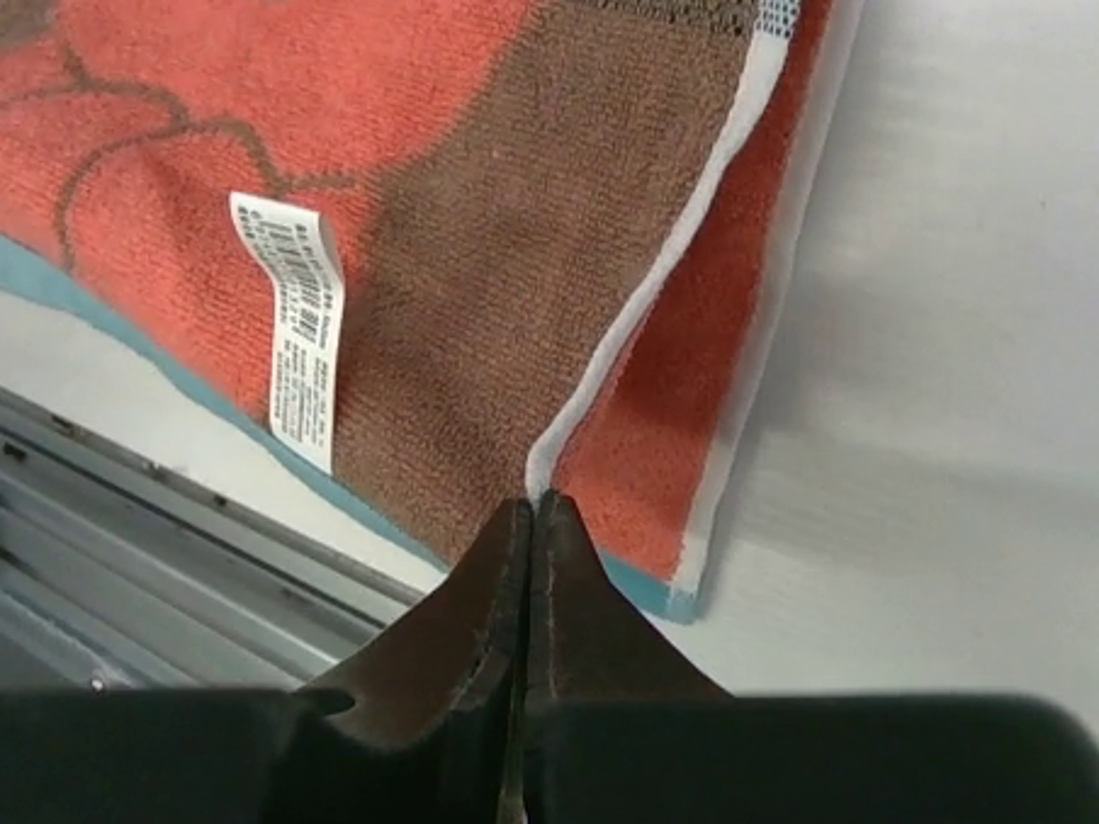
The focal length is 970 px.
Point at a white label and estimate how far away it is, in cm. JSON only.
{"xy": [290, 241], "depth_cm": 17.3}
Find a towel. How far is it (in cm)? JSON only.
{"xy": [497, 35], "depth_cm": 18.7}
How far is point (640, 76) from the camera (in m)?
0.172
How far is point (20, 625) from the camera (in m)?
0.419
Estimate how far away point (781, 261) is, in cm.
18.1
